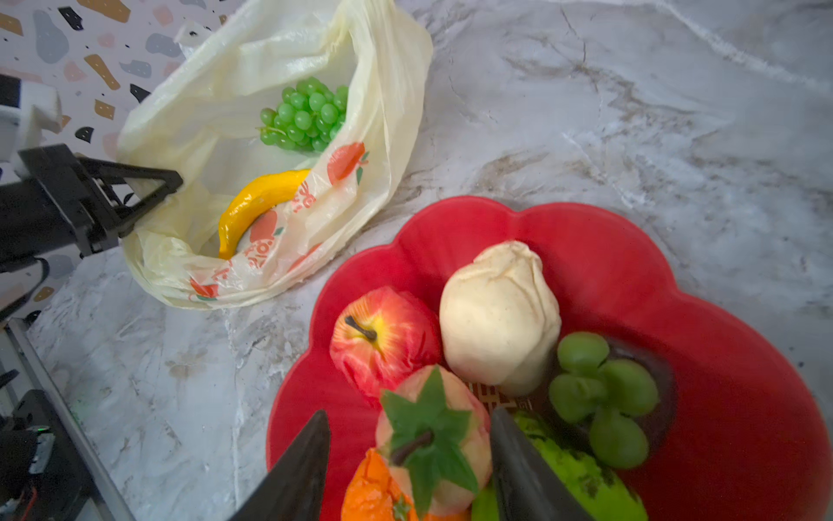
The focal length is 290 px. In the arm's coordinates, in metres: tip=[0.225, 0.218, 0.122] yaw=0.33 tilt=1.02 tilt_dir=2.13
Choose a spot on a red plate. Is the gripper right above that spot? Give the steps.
Red plate: pixel (742, 460)
Spot straight below the gripper: (426, 427)
Offset right in the picture ≈ 0.117 m
Offset up in the picture ≈ -0.010 m
Picture right, in the arm's axes = (cos(yaw), sin(yaw)) = (cos(0.33), sin(0.33)) = (0.946, 0.324)
Picture up, in the arm's axes = (-sin(yaw), cos(yaw)) = (-0.324, 0.946)
Move = offset right × picture right + offset up × picture up = 0.117 × (0.946, 0.324) + (-0.010) × (-0.324, 0.946) = (0.114, 0.028) m
Goal = tip + move = (0.225, 0.218) + (0.114, 0.028) = (0.339, 0.246) m
Distance to move = √(0.114² + 0.028²) = 0.117 m
Lined up (within 0.02 m)? 0.117 ≥ 0.02, so no
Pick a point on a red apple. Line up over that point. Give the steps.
Red apple: pixel (386, 335)
Spot straight below the gripper: (426, 427)
Offset right in the picture ≈ -0.032 m
Offset up in the picture ≈ 0.043 m
Picture right, in the arm's axes = (cos(yaw), sin(yaw)) = (cos(0.33), sin(0.33)) = (0.946, 0.324)
Picture up, in the arm's axes = (-sin(yaw), cos(yaw)) = (-0.324, 0.946)
Move = offset right × picture right + offset up × picture up = -0.032 × (0.946, 0.324) + 0.043 × (-0.324, 0.946) = (-0.044, 0.030) m
Goal = tip + move = (0.225, 0.218) + (-0.044, 0.030) = (0.181, 0.248) m
Distance to move = √((-0.044)² + 0.030²) = 0.053 m
Already lined up (within 0.02 m)? 0.053 ≥ 0.02, so no
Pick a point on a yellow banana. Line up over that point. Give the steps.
Yellow banana: pixel (273, 189)
Spot straight below the gripper: (426, 427)
Offset right in the picture ≈ -0.200 m
Offset up in the picture ≈ 0.224 m
Picture right, in the arm's axes = (cos(yaw), sin(yaw)) = (cos(0.33), sin(0.33)) = (0.946, 0.324)
Picture up, in the arm's axes = (-sin(yaw), cos(yaw)) = (-0.324, 0.946)
Move = offset right × picture right + offset up × picture up = -0.200 × (0.946, 0.324) + 0.224 × (-0.324, 0.946) = (-0.262, 0.147) m
Goal = tip + move = (0.225, 0.218) + (-0.262, 0.147) = (-0.037, 0.365) m
Distance to move = √((-0.262)² + 0.147²) = 0.300 m
Already lined up (within 0.02 m)? 0.300 ≥ 0.02, so no
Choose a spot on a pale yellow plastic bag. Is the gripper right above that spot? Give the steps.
Pale yellow plastic bag: pixel (360, 42)
Spot straight below the gripper: (426, 427)
Offset right in the picture ≈ -0.045 m
Offset up in the picture ≈ 0.247 m
Picture right, in the arm's axes = (cos(yaw), sin(yaw)) = (cos(0.33), sin(0.33)) = (0.946, 0.324)
Picture up, in the arm's axes = (-sin(yaw), cos(yaw)) = (-0.324, 0.946)
Move = offset right × picture right + offset up × picture up = -0.045 × (0.946, 0.324) + 0.247 × (-0.324, 0.946) = (-0.123, 0.219) m
Goal = tip + move = (0.225, 0.218) + (-0.123, 0.219) = (0.102, 0.437) m
Distance to move = √((-0.123)² + 0.219²) = 0.251 m
Lined up (within 0.02 m)? 0.251 ≥ 0.02, so no
